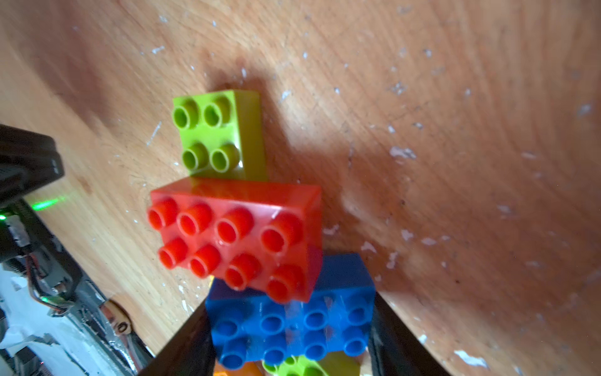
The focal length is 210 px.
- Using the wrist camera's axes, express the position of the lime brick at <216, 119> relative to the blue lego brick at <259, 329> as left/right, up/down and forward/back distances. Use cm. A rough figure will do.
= left by 2, up by 8, forward by 0
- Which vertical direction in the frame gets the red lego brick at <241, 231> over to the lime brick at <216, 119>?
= up
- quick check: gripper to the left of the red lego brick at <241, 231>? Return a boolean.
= false
